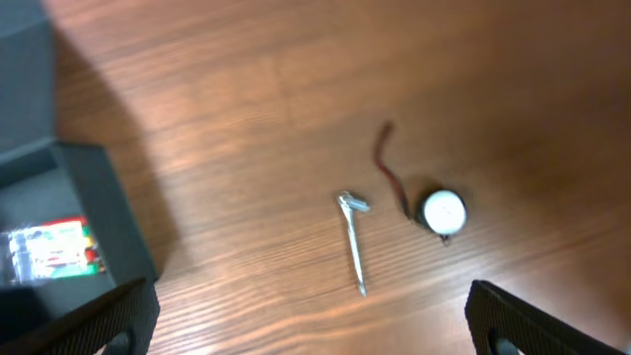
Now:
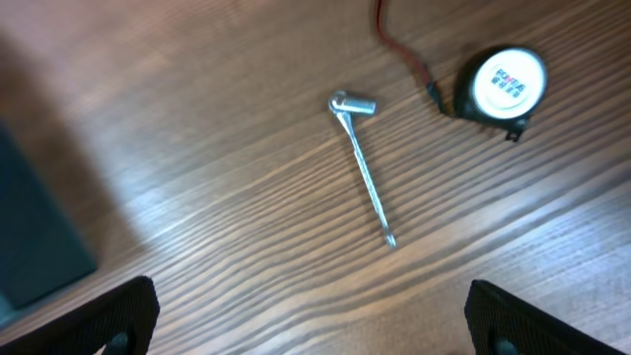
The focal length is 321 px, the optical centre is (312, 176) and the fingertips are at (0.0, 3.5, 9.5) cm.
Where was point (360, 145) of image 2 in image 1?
[353, 227]
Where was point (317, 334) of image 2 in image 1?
[303, 345]
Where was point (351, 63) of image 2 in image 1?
[357, 175]
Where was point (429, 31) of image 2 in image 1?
[406, 165]
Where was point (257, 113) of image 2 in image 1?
[291, 194]
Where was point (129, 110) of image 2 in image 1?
[205, 176]
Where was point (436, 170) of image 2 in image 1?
[398, 252]
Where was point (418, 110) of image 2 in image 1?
[393, 213]
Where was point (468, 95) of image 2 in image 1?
[422, 215]
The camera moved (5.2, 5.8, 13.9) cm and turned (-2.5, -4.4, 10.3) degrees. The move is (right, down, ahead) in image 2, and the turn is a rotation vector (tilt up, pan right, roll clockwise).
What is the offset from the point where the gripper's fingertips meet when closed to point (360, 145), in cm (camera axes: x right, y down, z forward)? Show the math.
In image 1: (353, 227)
Lens distortion: small
Corrected for the turn = (353, 227) rotated by (2.5, 4.4, -10.3) degrees = (385, 203)
Parallax in y = 203 - 145 = 58 px
Pixels from centre = 203 - 176 = 27 px
Depth = (focal length * move down - pixels from centre * move ahead) / parallax = (321 * 5.8 - 27 * 13.9) / 58 = (1861.8 - 375.3) / 58 = 1486.5 / 58 = 25.6 cm
Right of the camera = (x - centre x) * depth / focal length = (360 - 312) * 25.6 / 321 = 3.8 cm
Down from the camera = (y - centre y) * depth / focal length = (145 - 176) * 25.6 / 321 = -2.5 cm
Offset = (right, down, depth) - fingertips = (3.8, -2.5, 25.6) - (0.0, 3.5, 9.5) = (3.8, -6.0, 16.1) cm
Between the fingers? no
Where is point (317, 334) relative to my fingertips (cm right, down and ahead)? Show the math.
In image 1: (303, 345)
Lens distortion: small
Corrected for the turn = (303, 345) rotated by (2.5, 4.4, -10.3) degrees = (356, 325)
Parallax in x = 356 - 317 = 39 px
Pixels from centre = 356 - 312 = 44 px
Depth = (focal length * move right - pixels from centre * move ahead) / parallax = (321 * 5.2 - 44 * 13.9) / 39 = (1669.2 - 611.6) / 39 = 1057.6 / 39 = 27.1 cm
Right of the camera = (x - centre x) * depth / focal length = (317 - 312) * 27.1 / 321 = 0.4 cm
Down from the camera = (y - centre y) * depth / focal length = (334 - 176) * 27.1 / 321 = 13.3 cm
Offset = (right, down, depth) - fingertips = (0.4, 13.3, 27.1) - (0.0, 3.5, 9.5) = (0.4, 9.8, 17.6) cm
Between the fingers? no
